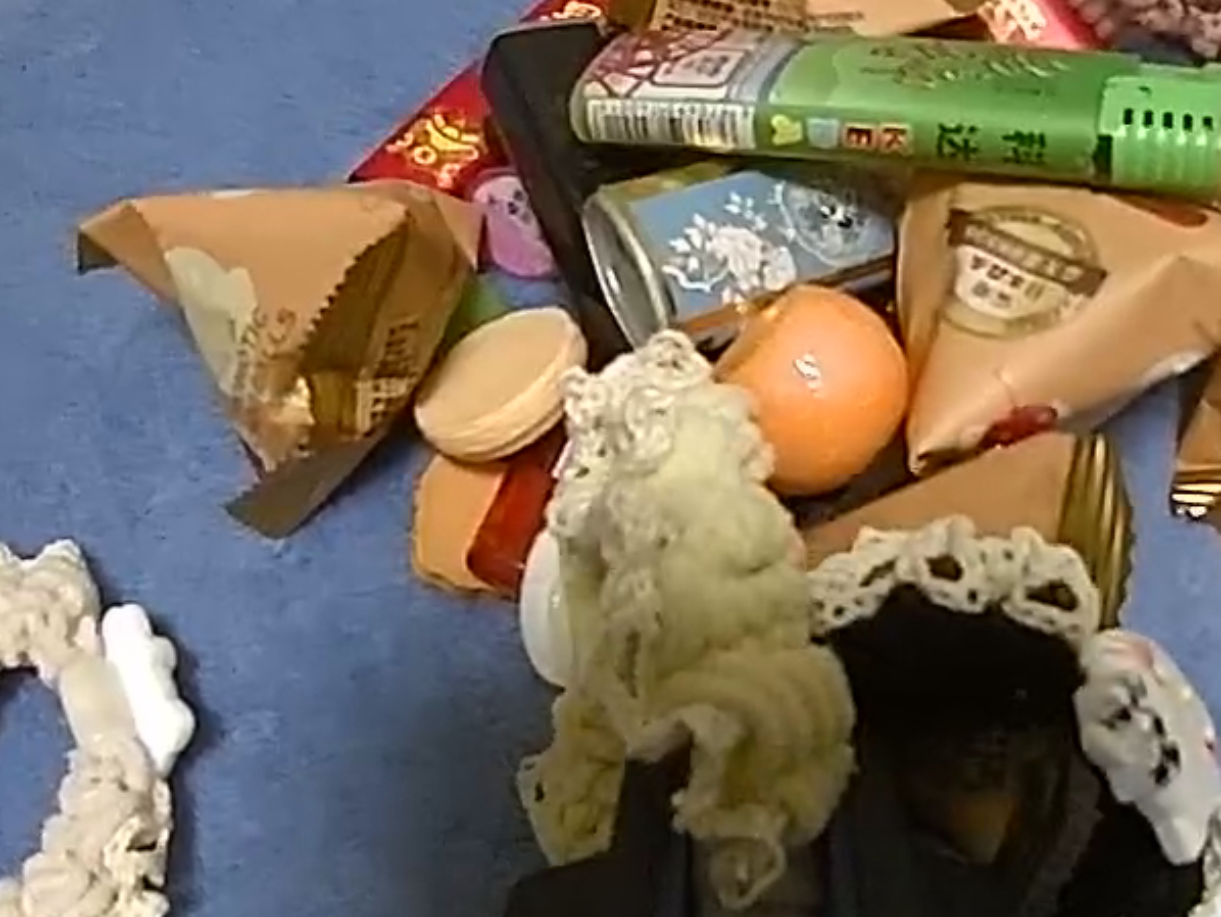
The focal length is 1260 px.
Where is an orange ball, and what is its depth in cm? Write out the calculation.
Position in the image: (821, 362)
Opposite edges: (775, 297), (865, 471)
Apparent size = √((865 - 775)² + (471 - 297)²) = 196 px
Physical size ≈ 2.2 cm
Depth = focal length · physical size / apparent size = 1260 · 2.2 / 196 = 14.1 cm
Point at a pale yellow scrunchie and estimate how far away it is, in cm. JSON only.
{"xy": [695, 623], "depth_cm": 10.7}
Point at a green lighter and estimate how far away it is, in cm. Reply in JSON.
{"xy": [913, 103], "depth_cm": 14.4}
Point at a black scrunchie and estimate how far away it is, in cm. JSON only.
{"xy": [1036, 746], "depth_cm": 11.5}
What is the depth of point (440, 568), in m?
0.16
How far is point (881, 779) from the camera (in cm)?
10.8
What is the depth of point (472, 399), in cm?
15.8
